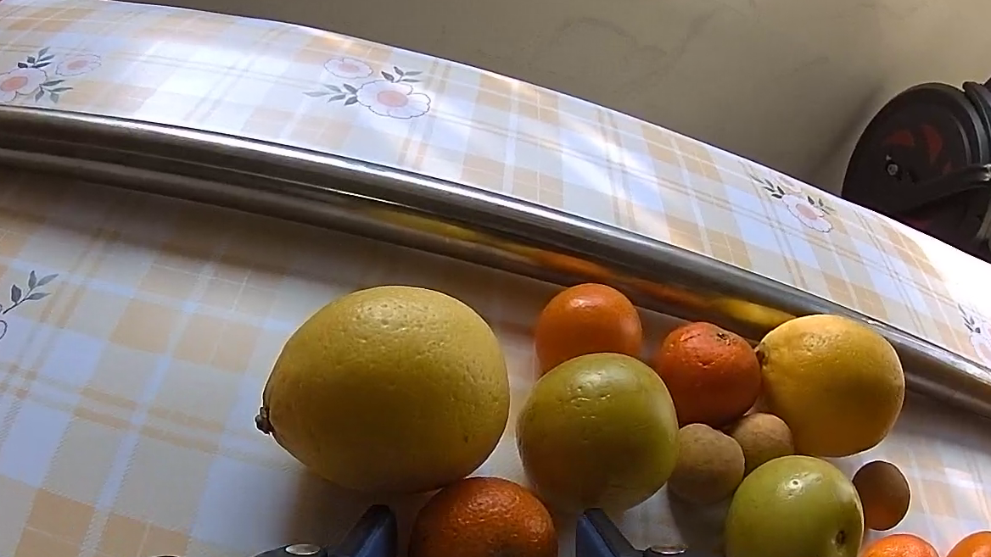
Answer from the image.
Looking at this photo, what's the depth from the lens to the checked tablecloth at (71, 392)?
Approx. 17.2 centimetres
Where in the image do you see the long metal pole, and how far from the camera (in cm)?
(326, 185), 22.5 centimetres
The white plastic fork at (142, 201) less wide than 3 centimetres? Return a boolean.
White plastic fork not visible
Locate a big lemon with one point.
(389, 388)
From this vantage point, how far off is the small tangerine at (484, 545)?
Approx. 15.1 centimetres
